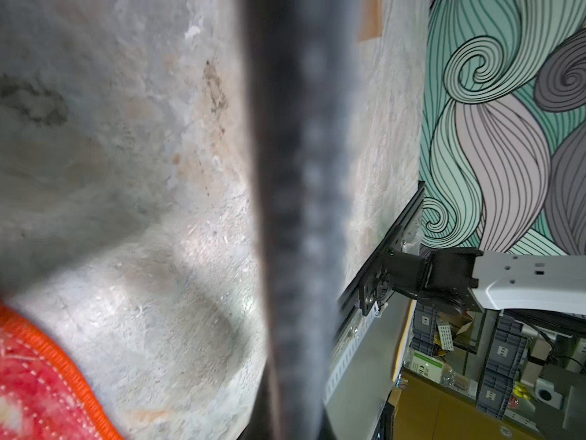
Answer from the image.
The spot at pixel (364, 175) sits 35.2 cm from the camera.
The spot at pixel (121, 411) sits 13.3 cm from the camera.
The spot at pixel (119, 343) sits 12.9 cm from the camera.
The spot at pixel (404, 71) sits 41.8 cm from the camera.
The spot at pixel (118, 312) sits 12.6 cm from the camera.
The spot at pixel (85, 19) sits 10.2 cm from the camera.
